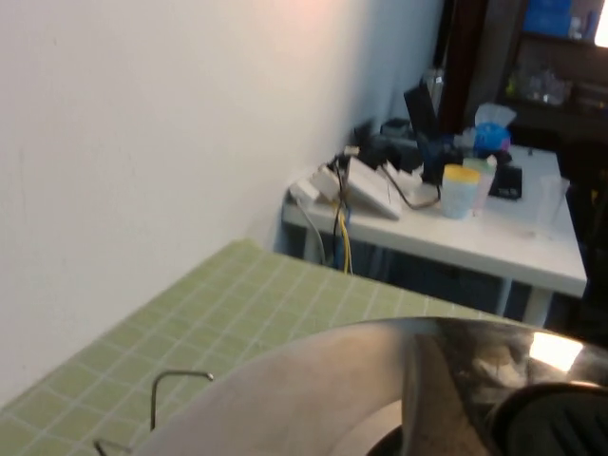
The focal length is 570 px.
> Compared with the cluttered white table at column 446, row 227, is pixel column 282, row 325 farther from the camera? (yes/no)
No.
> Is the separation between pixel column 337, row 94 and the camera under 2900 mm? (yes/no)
Yes.
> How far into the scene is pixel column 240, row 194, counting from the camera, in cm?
About 99 cm.
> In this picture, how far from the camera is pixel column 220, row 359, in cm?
About 75 cm.
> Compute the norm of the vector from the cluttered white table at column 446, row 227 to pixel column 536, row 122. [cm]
About 131 cm.
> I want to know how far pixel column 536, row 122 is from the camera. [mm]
About 2335 mm.
